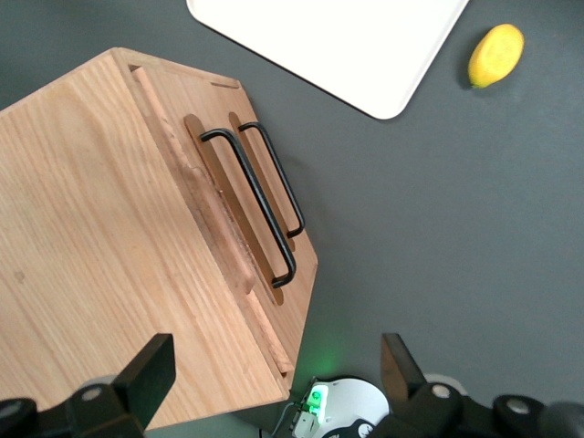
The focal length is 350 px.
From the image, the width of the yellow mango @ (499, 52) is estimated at 5.9 cm.
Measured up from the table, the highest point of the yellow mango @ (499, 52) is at 4.1 cm.
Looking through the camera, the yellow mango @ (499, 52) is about 47.2 cm away.
